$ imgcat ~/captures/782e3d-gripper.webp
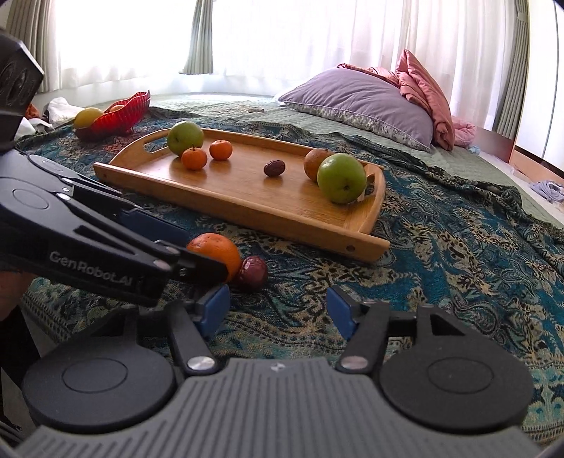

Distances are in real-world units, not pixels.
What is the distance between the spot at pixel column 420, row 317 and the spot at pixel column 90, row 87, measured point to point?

160.7 cm

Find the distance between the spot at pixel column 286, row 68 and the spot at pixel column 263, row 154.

148.3 cm

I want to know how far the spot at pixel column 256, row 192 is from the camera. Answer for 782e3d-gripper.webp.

30.3 cm

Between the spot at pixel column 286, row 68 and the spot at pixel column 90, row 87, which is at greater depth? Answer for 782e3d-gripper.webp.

The spot at pixel column 286, row 68

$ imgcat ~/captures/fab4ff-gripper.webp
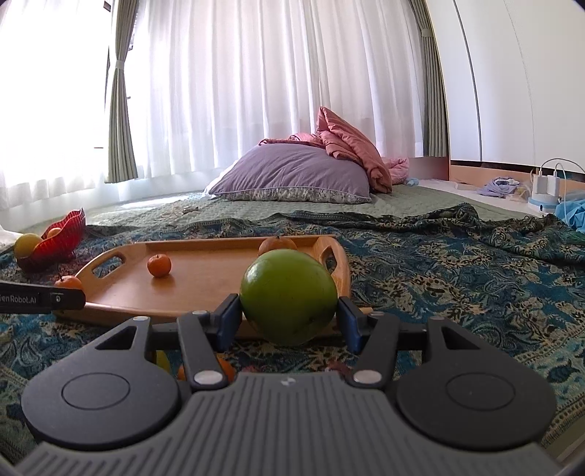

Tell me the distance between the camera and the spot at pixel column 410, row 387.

5.0 cm

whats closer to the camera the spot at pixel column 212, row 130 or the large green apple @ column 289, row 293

The large green apple @ column 289, row 293

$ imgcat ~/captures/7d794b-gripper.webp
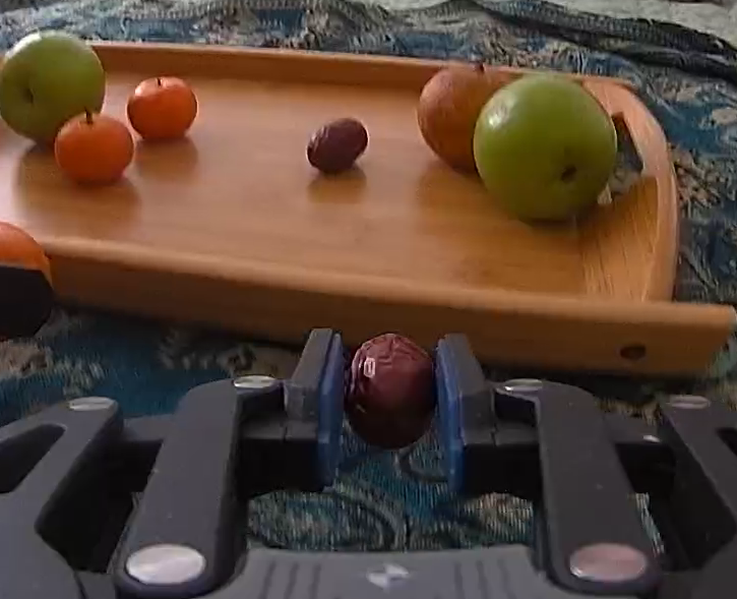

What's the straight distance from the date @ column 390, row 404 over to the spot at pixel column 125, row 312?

15.5 cm

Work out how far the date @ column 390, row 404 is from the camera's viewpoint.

12.1 cm

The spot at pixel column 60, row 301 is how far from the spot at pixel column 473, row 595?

22.9 cm

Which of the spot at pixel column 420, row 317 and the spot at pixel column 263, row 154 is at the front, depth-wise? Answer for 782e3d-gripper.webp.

The spot at pixel column 420, row 317

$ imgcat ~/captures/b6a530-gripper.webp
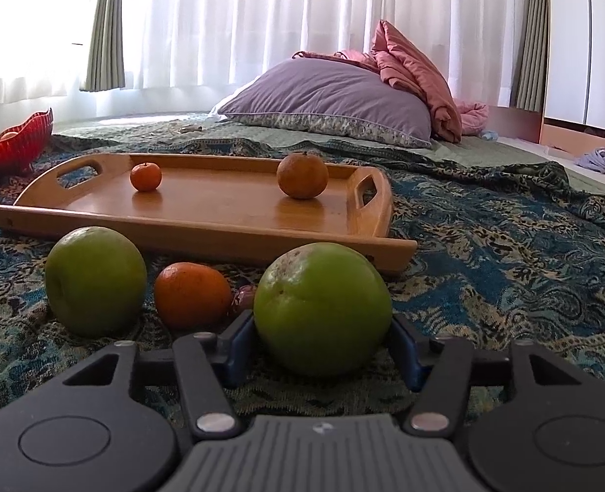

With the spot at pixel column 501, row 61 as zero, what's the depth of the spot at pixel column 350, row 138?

-49.9 cm

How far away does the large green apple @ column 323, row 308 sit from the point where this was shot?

11.6 cm

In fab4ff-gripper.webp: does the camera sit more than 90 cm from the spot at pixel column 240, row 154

Yes

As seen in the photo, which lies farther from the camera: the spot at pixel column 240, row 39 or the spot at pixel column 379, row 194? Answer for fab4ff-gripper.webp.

The spot at pixel column 240, row 39

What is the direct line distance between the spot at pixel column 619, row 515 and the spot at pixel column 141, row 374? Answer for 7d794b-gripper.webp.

18.6 cm

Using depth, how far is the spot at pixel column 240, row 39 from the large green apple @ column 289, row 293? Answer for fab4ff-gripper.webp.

194.7 cm

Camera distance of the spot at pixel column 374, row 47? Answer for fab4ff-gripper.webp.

148.0 cm

